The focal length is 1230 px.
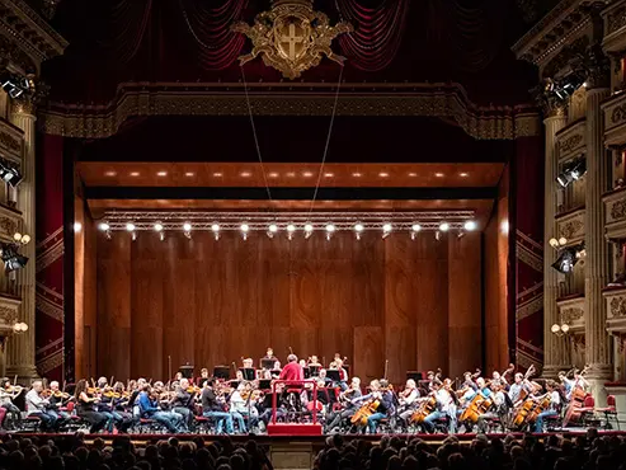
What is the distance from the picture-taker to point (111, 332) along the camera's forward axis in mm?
34406

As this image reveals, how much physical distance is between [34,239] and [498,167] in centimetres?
1216

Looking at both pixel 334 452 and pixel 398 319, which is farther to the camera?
pixel 398 319

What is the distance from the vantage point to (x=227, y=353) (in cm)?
3459

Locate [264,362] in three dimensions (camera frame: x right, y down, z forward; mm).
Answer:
(-1097, 2900, 27843)

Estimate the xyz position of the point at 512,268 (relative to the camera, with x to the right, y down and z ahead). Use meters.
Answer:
(4.99, 0.84, 30.71)

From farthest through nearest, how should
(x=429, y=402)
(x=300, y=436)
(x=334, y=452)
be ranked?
(x=429, y=402), (x=300, y=436), (x=334, y=452)

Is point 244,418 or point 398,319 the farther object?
point 398,319

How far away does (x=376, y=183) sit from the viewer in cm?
3354

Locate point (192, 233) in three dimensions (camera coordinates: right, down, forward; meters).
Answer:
(-3.46, -0.05, 35.10)

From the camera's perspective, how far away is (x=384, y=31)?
30112mm

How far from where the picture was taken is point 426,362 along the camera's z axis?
34592mm

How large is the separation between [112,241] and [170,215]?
239 centimetres

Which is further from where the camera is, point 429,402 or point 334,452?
point 429,402

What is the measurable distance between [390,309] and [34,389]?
513 inches

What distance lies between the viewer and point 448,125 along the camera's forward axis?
105 feet

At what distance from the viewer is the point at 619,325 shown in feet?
81.7

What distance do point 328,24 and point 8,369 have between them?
37.4 feet

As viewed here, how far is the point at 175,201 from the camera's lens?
33.6 meters

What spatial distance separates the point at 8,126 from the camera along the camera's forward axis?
27.2m

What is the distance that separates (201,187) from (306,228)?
10.6ft

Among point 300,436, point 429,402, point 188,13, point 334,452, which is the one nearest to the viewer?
point 334,452

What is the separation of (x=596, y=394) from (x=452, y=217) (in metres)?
9.43
